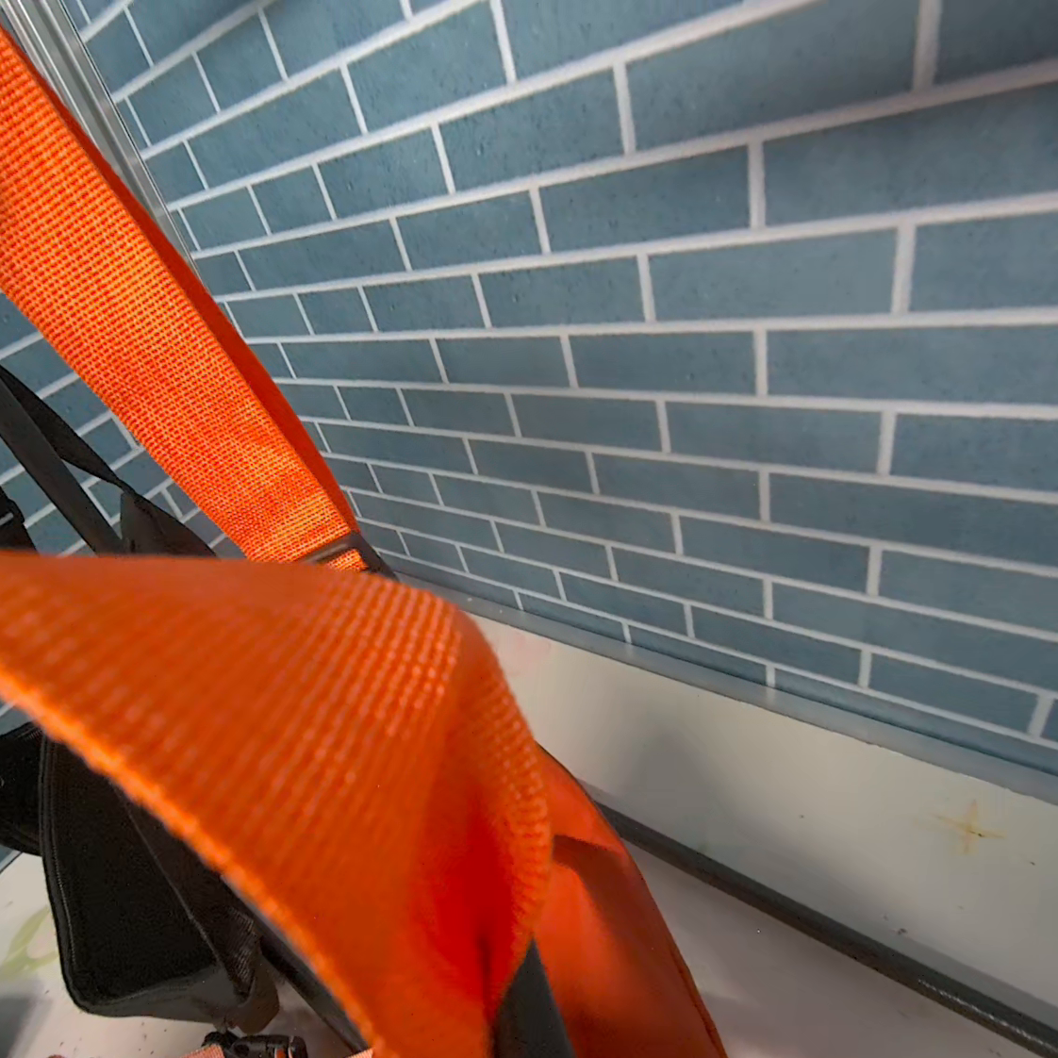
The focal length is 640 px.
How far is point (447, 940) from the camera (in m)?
0.071
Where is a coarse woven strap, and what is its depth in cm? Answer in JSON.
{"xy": [54, 225], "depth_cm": 14.5}
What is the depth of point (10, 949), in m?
0.506
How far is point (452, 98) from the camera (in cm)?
36.5
